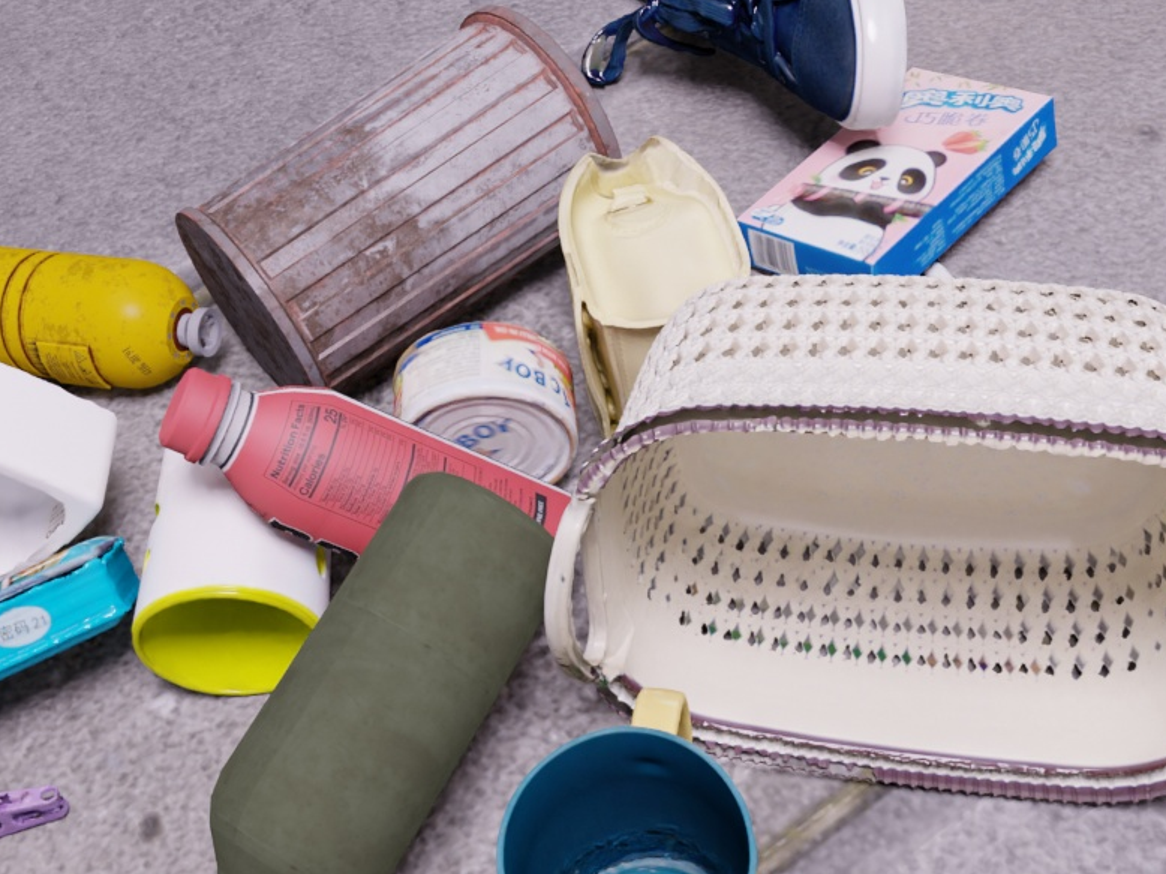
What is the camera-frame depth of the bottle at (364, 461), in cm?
57.6
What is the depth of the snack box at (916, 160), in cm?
71.1
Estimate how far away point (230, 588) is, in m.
0.57
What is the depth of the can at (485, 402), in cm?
63.6
